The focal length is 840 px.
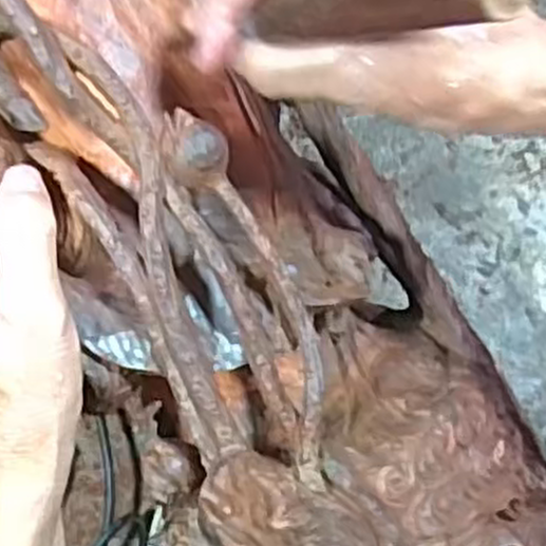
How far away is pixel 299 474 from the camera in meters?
0.348

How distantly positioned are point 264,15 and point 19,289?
0.137 metres

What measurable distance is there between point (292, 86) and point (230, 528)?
181mm

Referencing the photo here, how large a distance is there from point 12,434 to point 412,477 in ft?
0.556

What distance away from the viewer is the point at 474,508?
1.243ft

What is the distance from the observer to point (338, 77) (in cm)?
31.1

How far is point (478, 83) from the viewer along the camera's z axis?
0.978 feet

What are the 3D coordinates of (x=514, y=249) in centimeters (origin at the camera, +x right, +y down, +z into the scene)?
(16.8, -1.4, 58.1)

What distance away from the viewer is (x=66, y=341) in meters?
0.332

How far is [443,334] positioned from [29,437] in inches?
8.52

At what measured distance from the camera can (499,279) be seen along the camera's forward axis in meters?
0.581

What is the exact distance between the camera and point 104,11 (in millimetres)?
367

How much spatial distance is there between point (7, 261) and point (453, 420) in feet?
0.677

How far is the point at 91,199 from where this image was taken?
34.3 cm

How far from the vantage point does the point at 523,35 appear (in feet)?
0.979

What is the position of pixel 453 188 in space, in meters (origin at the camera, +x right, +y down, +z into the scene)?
(0.126, -0.056, 0.589)

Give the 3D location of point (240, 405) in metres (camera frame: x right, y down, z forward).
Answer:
(-0.015, 0.064, 0.399)

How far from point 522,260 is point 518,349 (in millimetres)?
61
